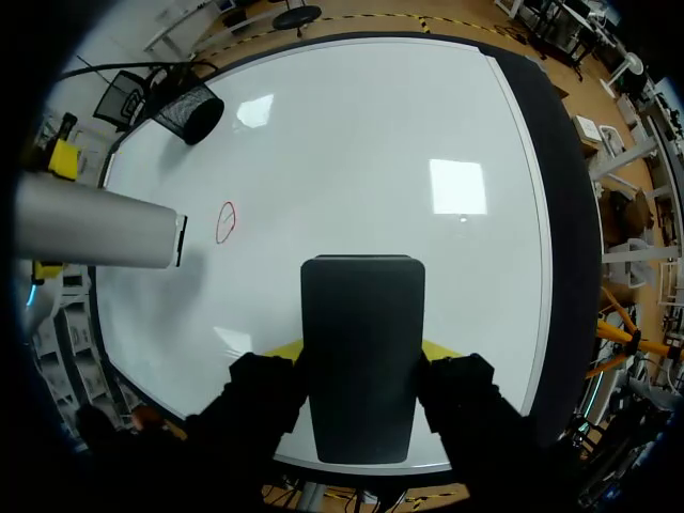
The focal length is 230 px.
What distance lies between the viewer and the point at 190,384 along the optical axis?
21.3 centimetres

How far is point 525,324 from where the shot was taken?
17.5 cm

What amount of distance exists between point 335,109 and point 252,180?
118 mm

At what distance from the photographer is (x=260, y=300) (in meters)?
0.20

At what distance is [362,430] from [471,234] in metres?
0.18

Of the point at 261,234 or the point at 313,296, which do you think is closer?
the point at 313,296

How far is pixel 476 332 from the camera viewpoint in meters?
0.18

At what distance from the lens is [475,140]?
19.0 centimetres

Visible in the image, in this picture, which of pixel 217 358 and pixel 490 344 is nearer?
pixel 490 344

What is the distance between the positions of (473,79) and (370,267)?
29.3 cm

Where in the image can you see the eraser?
(360, 353)

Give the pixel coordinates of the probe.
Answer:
(97, 224)

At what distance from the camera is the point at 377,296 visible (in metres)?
0.09

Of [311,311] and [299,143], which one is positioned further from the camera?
[299,143]

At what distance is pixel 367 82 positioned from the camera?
0.678ft

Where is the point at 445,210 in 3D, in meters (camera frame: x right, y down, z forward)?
(0.079, -0.042, 0.191)

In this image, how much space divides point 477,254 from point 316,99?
23.9 cm

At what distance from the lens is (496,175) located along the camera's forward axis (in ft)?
0.61

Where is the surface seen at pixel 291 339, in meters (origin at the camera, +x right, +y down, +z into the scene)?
(-0.064, 0.079, 0.200)
